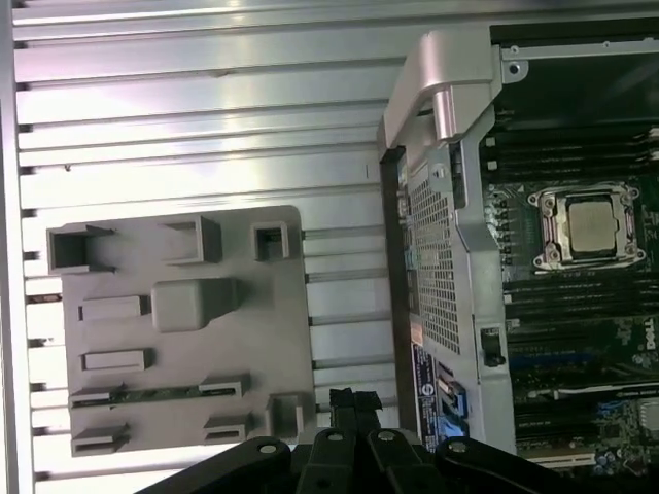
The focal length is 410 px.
Q1. What's the camera's distance to the point at <50, 92>?
A1. roughly 14.9 inches

Q2. Compute the depth of the grey holder plate at pixel <268, 340> in camera coordinates.
A2. roughly 14.4 inches

Q3. Work out whether the point at <106, 98> or the point at <470, 30> is the more distant one.
A3. the point at <106, 98>

Q4. Is the point at <411, 292> more than 6 inches from where the picture was taken? Yes or no?
A4. yes

Q5. dist the point at <85, 465> to the grey holder plate at pixel <268, 340>?
A5. roughly 7.9 inches

Q6. please estimate depth for the point at <638, 435>
A6. roughly 14.0 inches

Q7. Compute the depth of the point at <69, 449> in camera coordinates.
A7. roughly 14.4 inches

Q8. In three-dimensional space, how far apart are the point at <411, 292> and the point at <50, 92>?
A8. roughly 14.9 inches

